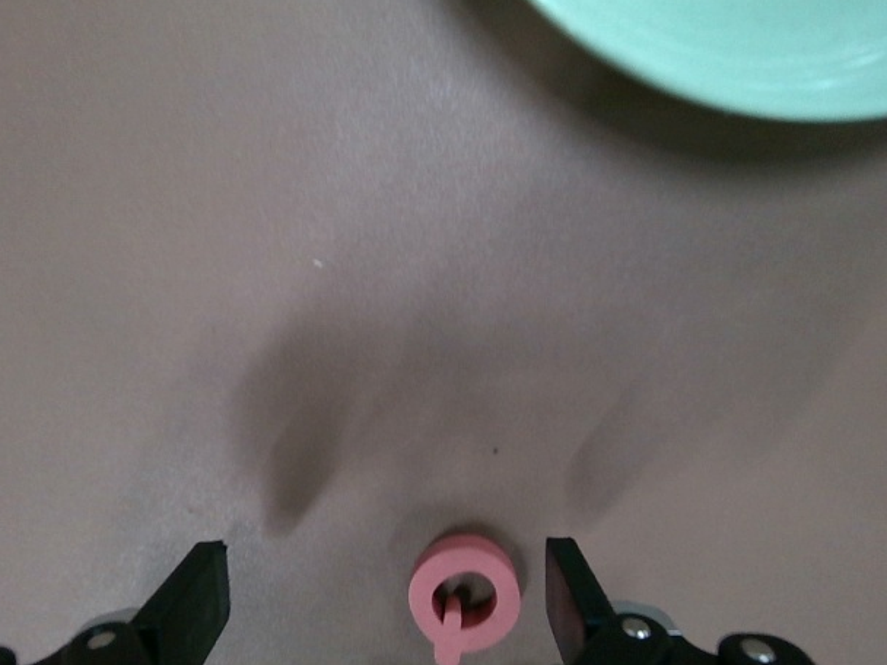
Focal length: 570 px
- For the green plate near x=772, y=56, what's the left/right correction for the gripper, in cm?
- Right 10.0 centimeters
